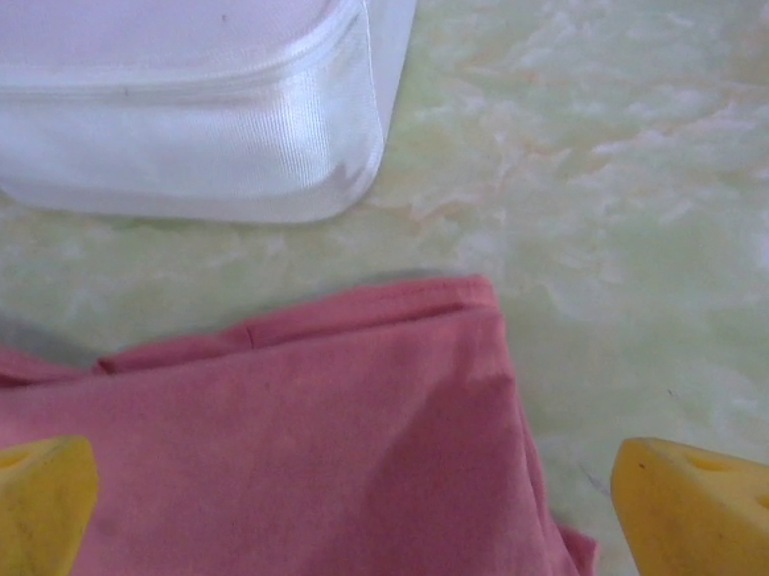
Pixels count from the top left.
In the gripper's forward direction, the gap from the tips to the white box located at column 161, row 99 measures 0.128 meters.
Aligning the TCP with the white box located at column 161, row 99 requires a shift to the left.
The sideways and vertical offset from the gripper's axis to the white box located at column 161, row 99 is 0.072 meters left and 0.034 meters up.
